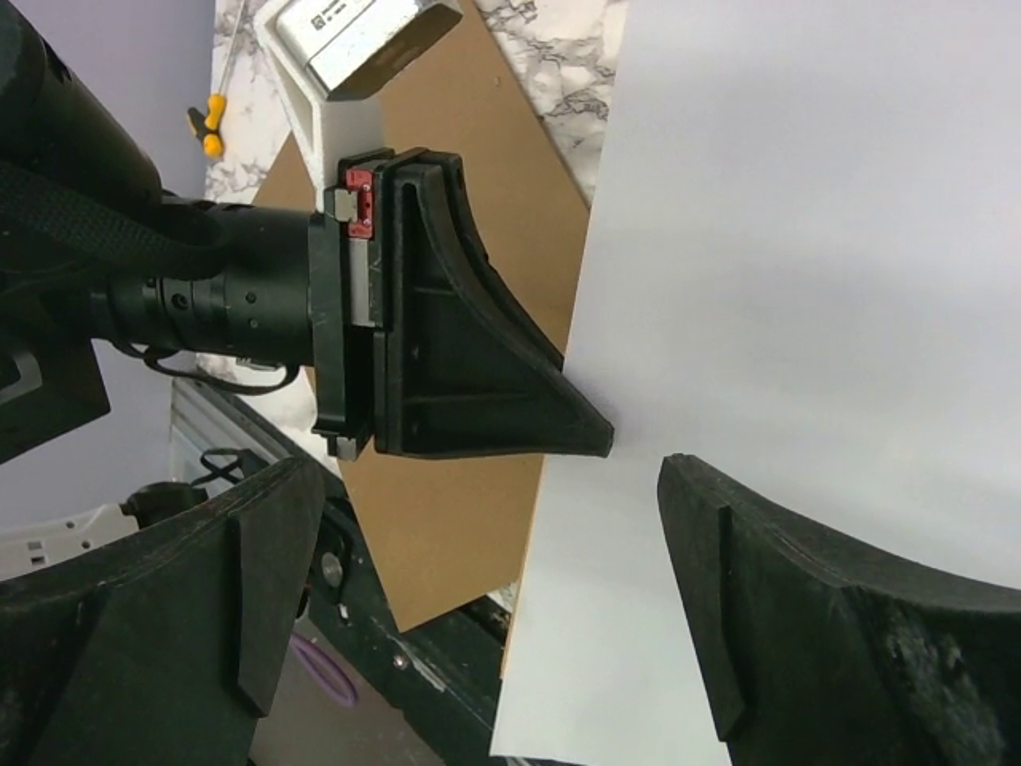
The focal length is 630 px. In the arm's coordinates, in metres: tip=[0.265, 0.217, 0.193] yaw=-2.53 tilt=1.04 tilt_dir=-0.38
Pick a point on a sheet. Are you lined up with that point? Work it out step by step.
Sheet: at (798, 240)
Spot straight below the gripper: (718, 421)
Error right in the image ≈ 0.029 m
Error up in the image ≈ 0.065 m
Image right, in the arm's axes = (cos(yaw), sin(yaw)) = (cos(-2.53), sin(-2.53)) = (-0.819, -0.574)
Image up, in the arm's axes = (-sin(yaw), cos(yaw)) = (0.574, -0.819)
Move = error right × image right + error up × image up = 0.029 × (-0.819, -0.574) + 0.065 × (0.574, -0.819) = (0.014, -0.070) m
Goal = tip + move = (0.265, 0.217) + (0.014, -0.070) = (0.279, 0.147) m
Length of the move = √(0.014² + (-0.070)²) = 0.071 m
Lined up (within 0.02 m)? 0.071 ≥ 0.02, so no
